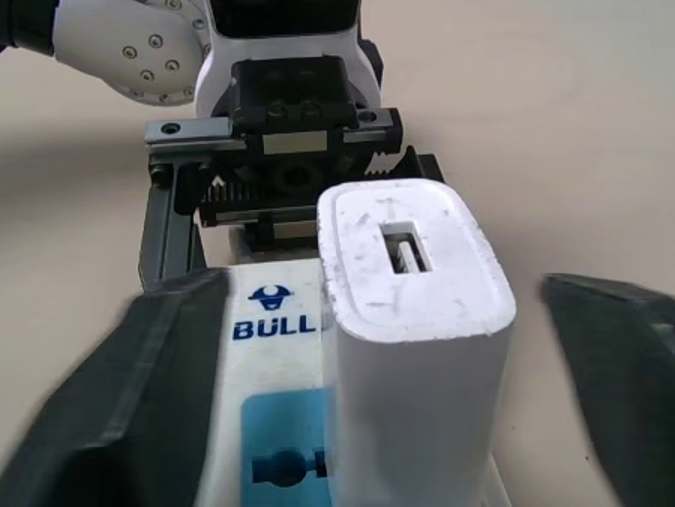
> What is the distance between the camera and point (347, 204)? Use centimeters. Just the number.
10.7
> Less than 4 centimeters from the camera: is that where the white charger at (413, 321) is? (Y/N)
N.
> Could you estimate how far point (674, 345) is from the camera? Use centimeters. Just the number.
7.0
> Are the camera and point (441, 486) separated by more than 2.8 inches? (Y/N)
Y.
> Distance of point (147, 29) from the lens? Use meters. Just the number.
0.232
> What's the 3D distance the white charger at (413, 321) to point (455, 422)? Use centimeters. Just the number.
1.9
